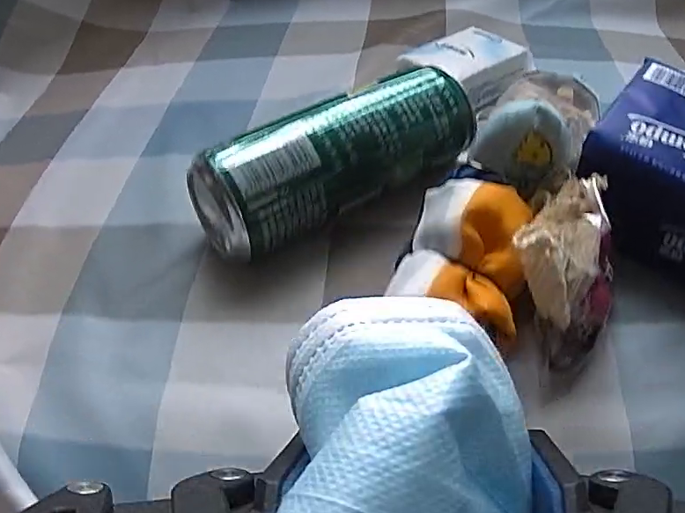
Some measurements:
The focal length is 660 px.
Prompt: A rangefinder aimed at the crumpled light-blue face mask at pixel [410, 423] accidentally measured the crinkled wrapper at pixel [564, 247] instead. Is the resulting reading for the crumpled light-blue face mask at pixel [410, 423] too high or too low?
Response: too high

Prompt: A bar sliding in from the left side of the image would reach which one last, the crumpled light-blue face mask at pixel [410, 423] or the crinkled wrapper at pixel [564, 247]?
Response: the crinkled wrapper

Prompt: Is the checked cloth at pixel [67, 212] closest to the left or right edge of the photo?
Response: left

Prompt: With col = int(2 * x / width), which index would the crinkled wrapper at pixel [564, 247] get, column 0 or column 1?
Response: column 1

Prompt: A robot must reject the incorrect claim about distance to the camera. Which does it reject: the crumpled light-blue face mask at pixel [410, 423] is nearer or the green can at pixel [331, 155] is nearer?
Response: the green can is nearer

